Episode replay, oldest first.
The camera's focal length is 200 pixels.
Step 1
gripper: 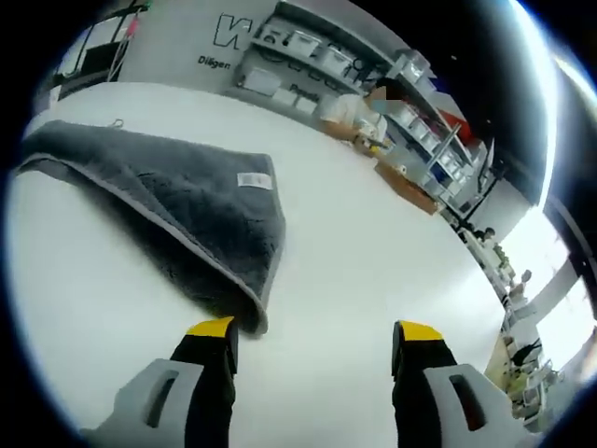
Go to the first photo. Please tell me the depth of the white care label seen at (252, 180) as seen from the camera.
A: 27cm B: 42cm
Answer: A
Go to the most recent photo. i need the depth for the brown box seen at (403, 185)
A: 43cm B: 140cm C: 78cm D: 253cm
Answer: C
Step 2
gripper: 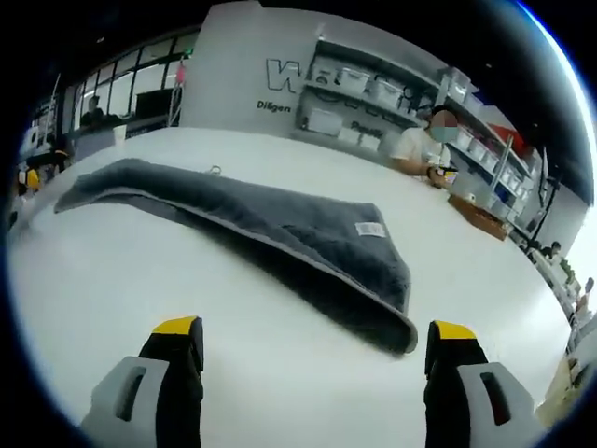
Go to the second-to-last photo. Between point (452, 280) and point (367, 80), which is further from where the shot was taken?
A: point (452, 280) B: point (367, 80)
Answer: B
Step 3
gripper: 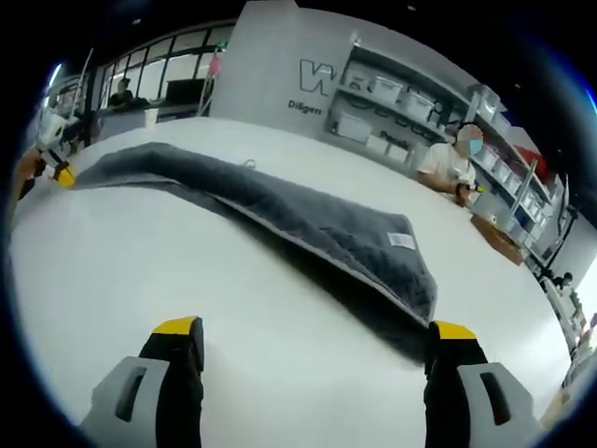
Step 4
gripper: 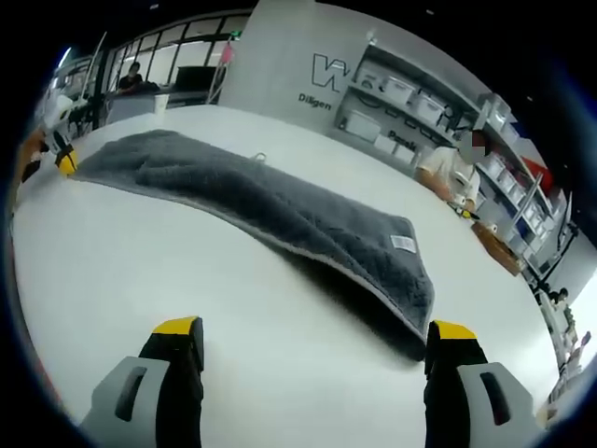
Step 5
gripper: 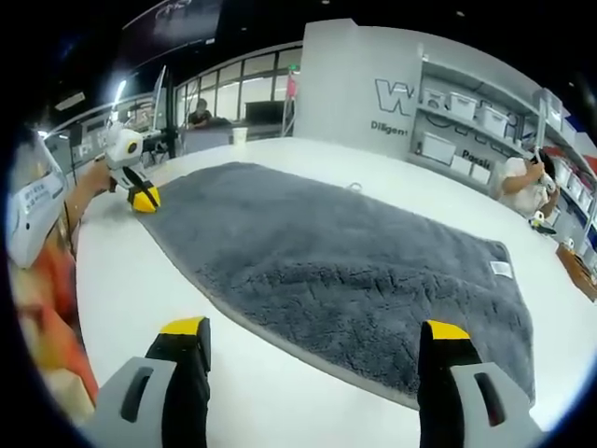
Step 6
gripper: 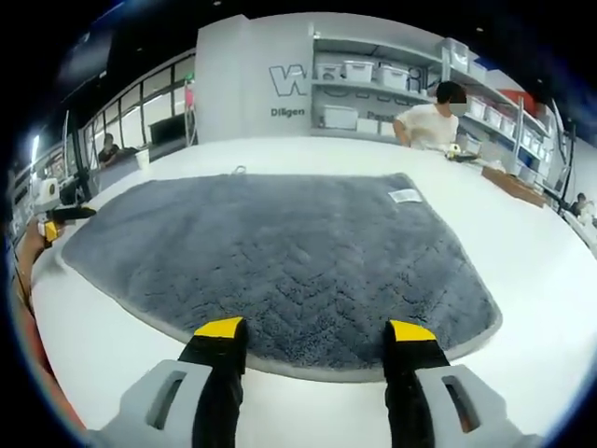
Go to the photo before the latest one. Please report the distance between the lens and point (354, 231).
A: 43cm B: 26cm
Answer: B
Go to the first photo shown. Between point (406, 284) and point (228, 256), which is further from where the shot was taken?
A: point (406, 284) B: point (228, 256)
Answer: A
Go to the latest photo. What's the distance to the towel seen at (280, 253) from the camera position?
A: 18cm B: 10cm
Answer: A
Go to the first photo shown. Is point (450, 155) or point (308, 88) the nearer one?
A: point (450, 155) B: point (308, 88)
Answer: B
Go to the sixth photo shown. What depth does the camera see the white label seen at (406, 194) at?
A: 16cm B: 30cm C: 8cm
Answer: B
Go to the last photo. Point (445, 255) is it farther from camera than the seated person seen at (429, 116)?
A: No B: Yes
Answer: A
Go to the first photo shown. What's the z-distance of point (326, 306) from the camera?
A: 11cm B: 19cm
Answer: B
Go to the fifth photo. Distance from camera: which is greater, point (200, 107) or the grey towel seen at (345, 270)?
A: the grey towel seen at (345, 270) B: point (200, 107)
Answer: B
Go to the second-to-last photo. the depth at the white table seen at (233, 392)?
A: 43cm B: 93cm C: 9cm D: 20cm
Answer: C
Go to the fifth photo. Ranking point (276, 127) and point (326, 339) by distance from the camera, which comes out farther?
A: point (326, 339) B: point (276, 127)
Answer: B
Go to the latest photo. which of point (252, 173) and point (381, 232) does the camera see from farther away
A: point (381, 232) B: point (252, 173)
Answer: B
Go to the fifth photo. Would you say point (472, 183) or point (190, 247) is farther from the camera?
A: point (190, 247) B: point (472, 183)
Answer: B
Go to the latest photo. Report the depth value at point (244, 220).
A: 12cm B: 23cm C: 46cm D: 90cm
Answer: B
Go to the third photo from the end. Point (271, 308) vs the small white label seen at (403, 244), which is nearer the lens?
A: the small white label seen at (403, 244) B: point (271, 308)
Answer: B
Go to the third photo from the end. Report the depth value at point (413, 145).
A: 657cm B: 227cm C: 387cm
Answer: B
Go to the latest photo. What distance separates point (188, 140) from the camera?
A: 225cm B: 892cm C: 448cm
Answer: A
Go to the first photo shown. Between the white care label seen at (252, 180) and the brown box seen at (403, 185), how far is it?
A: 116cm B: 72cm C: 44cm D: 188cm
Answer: B
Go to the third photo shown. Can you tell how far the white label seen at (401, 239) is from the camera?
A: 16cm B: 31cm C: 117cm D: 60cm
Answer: B
